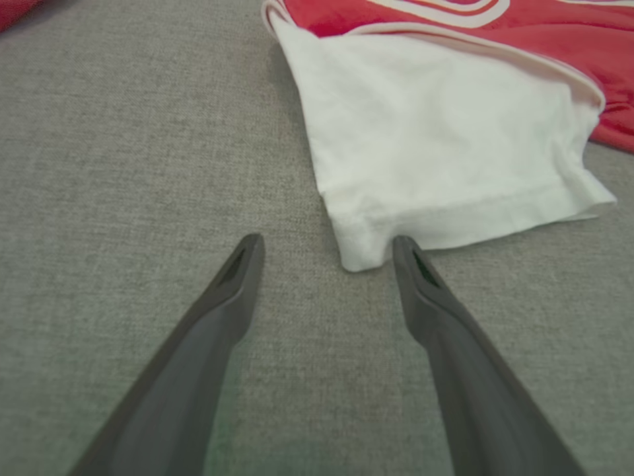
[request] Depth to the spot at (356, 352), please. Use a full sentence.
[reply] The spot at (356, 352) sits 9.8 cm from the camera.
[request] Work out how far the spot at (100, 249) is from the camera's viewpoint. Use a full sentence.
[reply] The spot at (100, 249) sits 9.9 cm from the camera.
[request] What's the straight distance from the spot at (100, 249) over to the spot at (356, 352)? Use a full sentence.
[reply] The spot at (100, 249) and the spot at (356, 352) are 8.5 cm apart.
